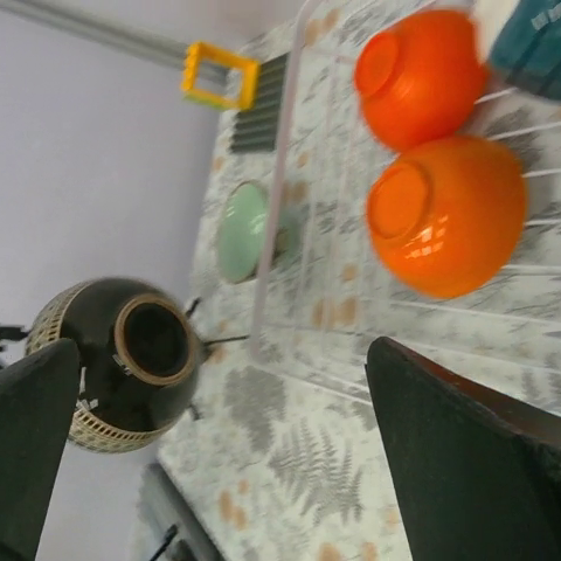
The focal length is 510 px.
The orange bowl at (445, 205) width?
A. 22.8 centimeters
B. 10.7 centimeters
C. 48.9 centimeters
-> B.
